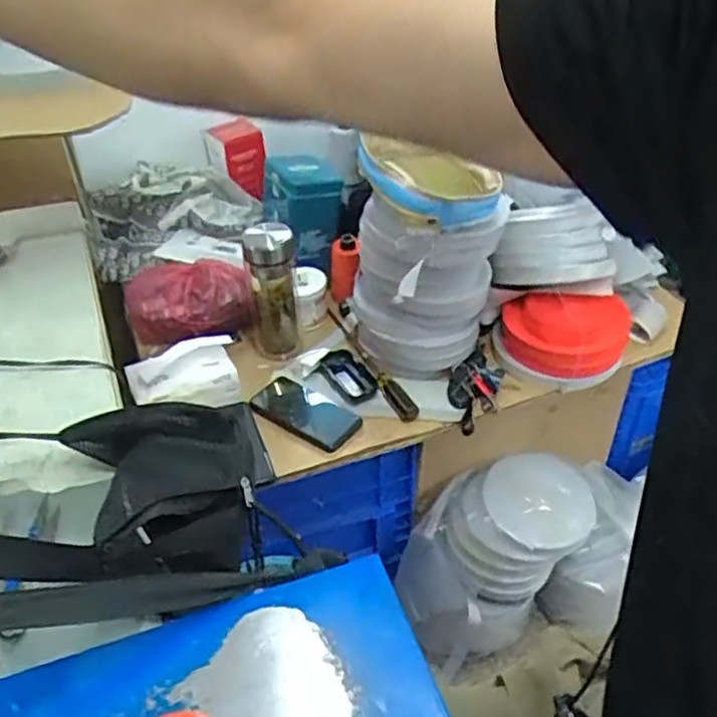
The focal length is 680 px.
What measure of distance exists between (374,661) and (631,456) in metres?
1.08

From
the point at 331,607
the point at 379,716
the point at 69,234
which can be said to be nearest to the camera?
the point at 379,716

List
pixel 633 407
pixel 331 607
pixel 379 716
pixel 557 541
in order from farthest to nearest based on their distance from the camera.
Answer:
pixel 633 407, pixel 557 541, pixel 331 607, pixel 379 716

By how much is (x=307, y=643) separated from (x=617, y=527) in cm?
89.3

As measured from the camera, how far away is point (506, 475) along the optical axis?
1153mm

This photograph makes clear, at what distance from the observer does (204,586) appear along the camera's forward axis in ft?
1.39

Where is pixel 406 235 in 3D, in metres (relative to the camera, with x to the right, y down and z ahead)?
(0.061, -0.158, 0.876)

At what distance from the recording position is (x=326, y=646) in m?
0.41

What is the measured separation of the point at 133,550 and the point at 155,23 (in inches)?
12.62

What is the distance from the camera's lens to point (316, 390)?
106.3cm

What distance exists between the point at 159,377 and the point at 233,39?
0.54 meters

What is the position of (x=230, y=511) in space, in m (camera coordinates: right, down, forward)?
(-0.093, 0.112, 0.498)

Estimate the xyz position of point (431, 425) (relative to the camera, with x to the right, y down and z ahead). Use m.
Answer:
(0.104, 0.096, 0.977)

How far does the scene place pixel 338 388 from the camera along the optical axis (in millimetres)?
1072

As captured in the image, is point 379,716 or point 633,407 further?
point 633,407

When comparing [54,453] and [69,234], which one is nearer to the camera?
[54,453]

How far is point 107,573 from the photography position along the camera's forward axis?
437mm

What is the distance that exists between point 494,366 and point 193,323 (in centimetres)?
48.9

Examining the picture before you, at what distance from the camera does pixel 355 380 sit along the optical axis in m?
1.08

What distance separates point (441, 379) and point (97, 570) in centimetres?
69.5

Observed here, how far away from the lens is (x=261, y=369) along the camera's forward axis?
1099 millimetres

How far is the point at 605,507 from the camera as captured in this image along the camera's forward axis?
1170 mm

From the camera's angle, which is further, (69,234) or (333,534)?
(333,534)
